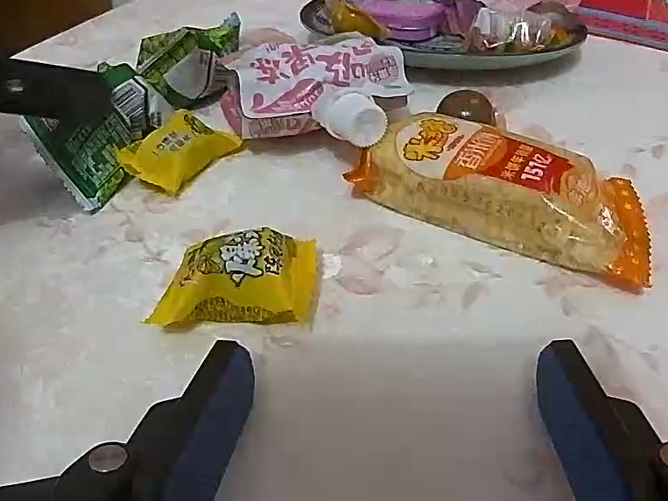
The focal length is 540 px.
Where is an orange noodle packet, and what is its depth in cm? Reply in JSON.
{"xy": [530, 197], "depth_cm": 15.3}
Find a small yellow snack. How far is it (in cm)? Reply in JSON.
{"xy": [244, 277], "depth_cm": 13.1}
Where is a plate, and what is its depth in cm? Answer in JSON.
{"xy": [443, 55], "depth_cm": 25.0}
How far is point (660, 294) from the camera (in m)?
0.14
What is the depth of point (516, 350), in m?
0.13
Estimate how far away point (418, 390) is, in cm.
12.2
